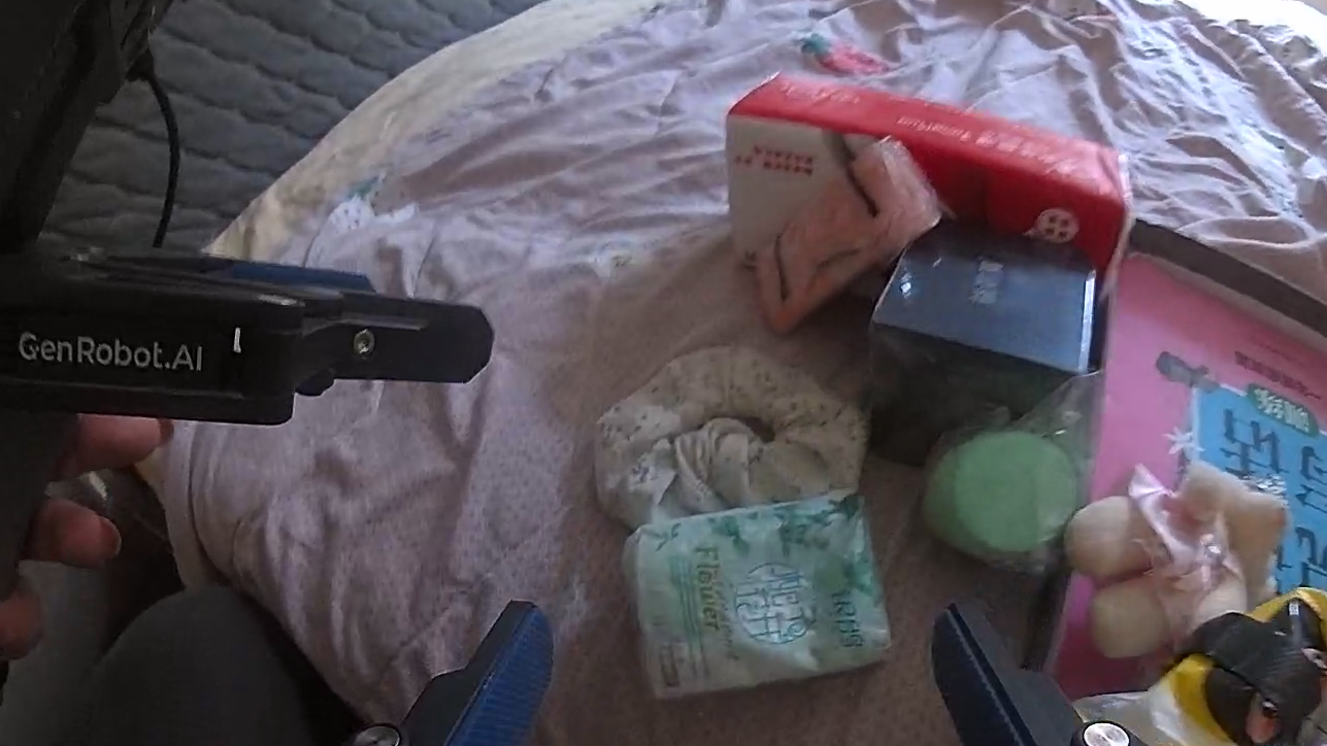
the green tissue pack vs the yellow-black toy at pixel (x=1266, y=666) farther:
The green tissue pack
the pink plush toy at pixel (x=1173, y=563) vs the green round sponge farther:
The green round sponge
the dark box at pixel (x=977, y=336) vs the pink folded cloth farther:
The pink folded cloth
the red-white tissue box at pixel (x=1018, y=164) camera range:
22.1 centimetres
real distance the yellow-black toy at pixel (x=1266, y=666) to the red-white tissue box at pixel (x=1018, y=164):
20.0 centimetres
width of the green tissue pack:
7.5 centimetres
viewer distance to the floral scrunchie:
22.7 centimetres
